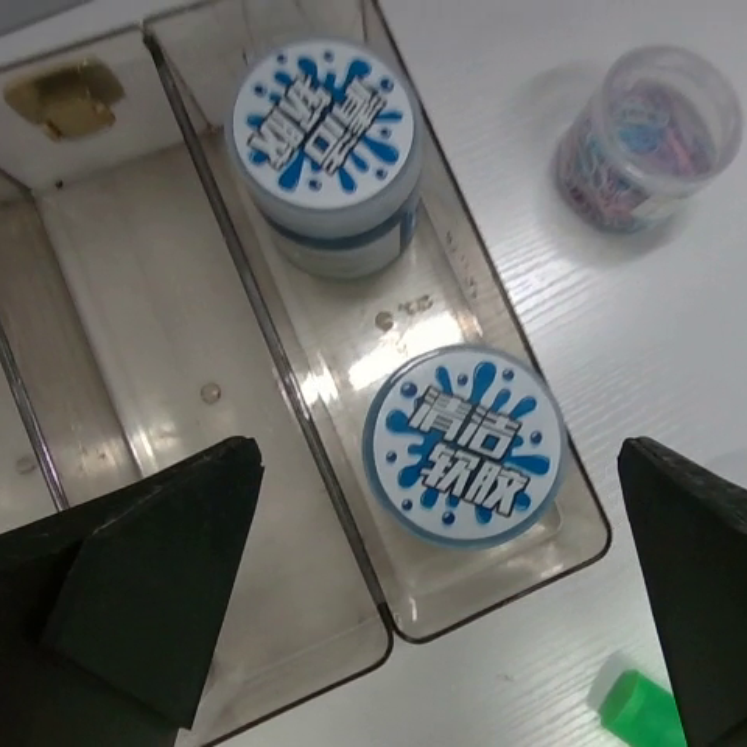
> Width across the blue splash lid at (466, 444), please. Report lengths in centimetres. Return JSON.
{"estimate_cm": 6.3}
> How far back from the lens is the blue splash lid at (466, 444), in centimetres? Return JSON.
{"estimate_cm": 18.8}
